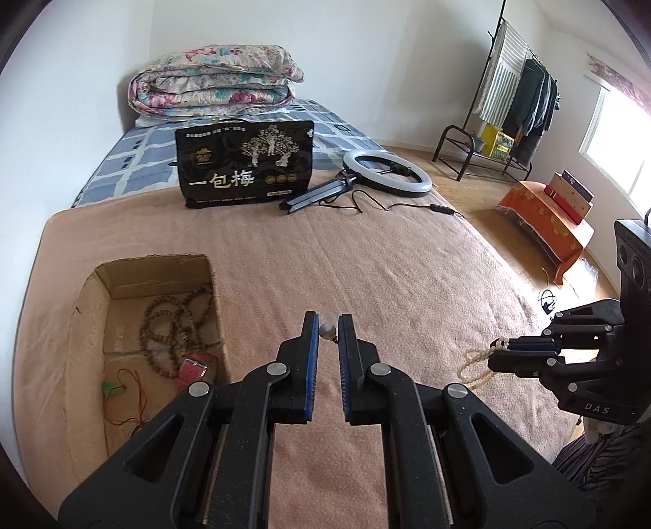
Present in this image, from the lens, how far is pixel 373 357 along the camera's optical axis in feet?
0.290

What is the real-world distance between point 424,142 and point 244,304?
2.240 metres

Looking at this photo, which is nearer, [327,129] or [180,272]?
[180,272]

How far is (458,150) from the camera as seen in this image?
80.59 inches

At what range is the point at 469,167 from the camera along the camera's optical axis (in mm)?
2012

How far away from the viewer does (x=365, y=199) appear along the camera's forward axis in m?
0.524

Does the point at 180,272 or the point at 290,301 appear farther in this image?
the point at 290,301

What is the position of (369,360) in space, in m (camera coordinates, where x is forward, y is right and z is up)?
(0.086, 0.016, -0.038)

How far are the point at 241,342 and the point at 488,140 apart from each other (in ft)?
7.708

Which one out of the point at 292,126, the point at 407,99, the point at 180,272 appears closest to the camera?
the point at 180,272

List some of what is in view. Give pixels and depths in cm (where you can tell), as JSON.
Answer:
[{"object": "cardboard box", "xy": [96, 281]}, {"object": "clothes rack", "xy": [468, 147], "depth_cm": 161.0}, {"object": "orange stool", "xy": [545, 220]}, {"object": "folded quilt", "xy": [216, 86], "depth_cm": 76.0}, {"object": "ring light", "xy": [387, 175]}, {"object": "black snack bag", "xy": [246, 167], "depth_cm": 38.8}]

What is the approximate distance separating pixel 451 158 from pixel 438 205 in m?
1.893

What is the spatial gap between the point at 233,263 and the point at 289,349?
0.267 meters

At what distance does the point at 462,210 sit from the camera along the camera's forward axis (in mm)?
1341

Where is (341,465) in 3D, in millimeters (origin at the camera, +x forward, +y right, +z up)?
(180, 15, -201)

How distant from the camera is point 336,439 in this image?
19.9cm

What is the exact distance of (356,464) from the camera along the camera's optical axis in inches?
7.13

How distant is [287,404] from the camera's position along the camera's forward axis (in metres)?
0.068
